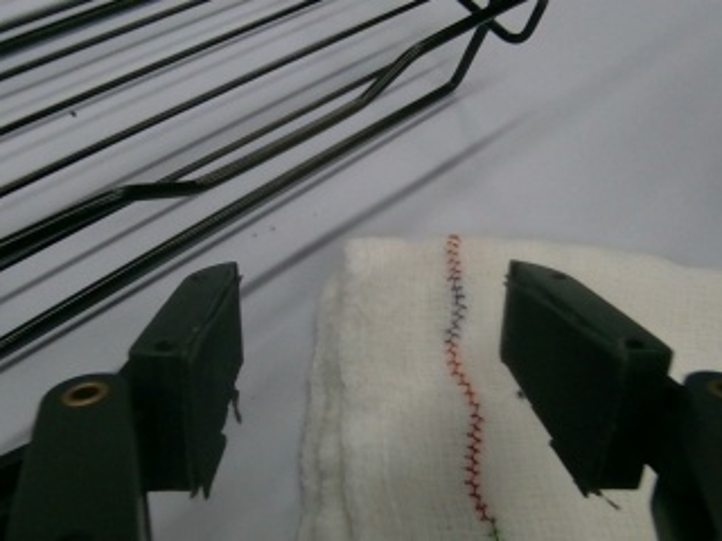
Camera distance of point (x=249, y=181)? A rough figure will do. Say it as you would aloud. one hundred sixty-three millimetres
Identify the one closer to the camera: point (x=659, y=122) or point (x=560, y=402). point (x=560, y=402)
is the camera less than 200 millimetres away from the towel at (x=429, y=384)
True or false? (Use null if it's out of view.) true
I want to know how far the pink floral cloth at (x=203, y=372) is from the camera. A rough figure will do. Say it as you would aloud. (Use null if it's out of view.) null
